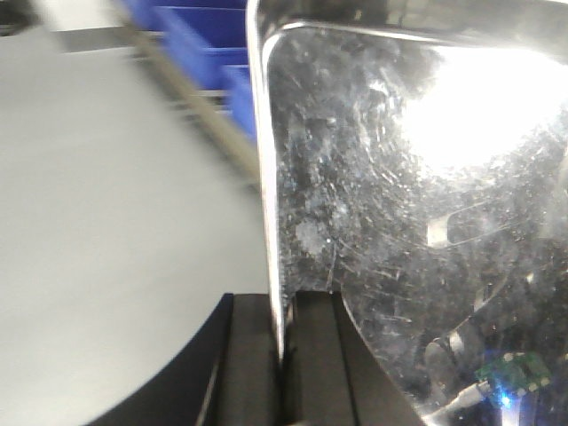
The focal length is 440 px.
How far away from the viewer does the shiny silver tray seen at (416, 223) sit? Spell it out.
Seventeen centimetres
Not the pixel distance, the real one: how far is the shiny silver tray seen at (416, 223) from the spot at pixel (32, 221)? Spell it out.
One hundred sixty-five centimetres
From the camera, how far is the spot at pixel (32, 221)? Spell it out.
One hundred fifty-four centimetres
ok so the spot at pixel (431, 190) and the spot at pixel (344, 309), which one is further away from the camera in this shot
The spot at pixel (431, 190)
